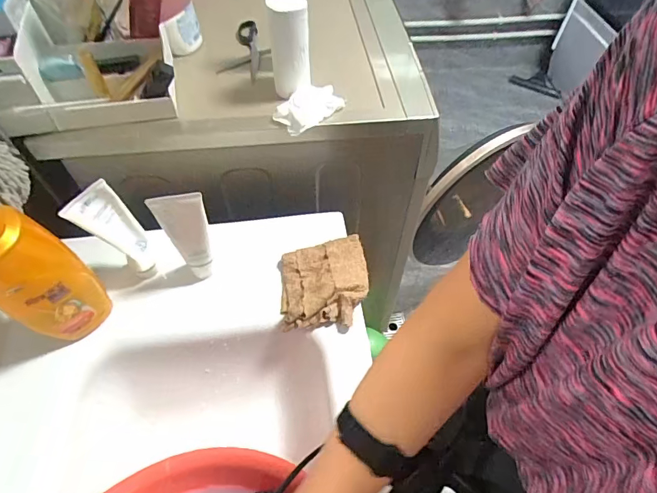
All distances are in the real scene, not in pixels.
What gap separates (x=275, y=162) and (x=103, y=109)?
0.784ft

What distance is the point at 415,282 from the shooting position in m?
1.530

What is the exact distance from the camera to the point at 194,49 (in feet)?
2.281

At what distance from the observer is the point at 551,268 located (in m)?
0.227

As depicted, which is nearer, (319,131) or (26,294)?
(26,294)

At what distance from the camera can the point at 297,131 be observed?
59.9 centimetres

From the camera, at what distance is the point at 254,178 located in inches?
27.78

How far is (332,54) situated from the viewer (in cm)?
101.8

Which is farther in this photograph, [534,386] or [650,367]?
[534,386]

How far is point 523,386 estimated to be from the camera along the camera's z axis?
0.946ft

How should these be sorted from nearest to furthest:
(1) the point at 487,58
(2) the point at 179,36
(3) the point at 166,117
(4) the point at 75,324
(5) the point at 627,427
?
(5) the point at 627,427, (4) the point at 75,324, (3) the point at 166,117, (2) the point at 179,36, (1) the point at 487,58

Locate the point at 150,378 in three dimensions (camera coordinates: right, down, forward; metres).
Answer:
(-0.240, 0.180, 0.590)

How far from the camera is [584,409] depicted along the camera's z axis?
23.1 centimetres

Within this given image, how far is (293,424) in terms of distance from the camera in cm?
62.7

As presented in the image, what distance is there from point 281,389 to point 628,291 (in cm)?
51.1

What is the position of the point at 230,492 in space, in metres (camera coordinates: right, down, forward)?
(-0.121, 0.306, 0.532)

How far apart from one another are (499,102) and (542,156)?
6.444 feet

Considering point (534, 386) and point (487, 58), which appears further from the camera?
point (487, 58)

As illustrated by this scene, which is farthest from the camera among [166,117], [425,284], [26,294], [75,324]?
[425,284]

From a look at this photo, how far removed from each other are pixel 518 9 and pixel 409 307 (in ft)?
4.792

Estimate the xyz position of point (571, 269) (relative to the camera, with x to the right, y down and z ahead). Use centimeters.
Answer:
(13.1, 1.2, 21.8)

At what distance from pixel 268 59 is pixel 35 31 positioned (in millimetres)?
306

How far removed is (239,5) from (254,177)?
1.082 feet
